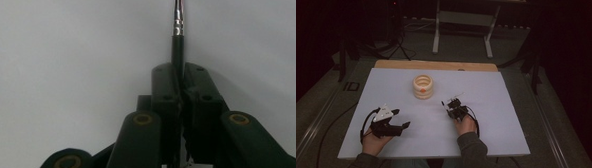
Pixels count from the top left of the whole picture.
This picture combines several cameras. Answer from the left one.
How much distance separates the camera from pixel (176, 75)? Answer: around 9.0 cm
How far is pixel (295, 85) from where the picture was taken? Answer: around 10.8 cm
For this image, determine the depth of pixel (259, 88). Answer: around 10.9 cm
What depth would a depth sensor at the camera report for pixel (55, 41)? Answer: around 12.0 cm
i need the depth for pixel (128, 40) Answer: around 11.7 cm
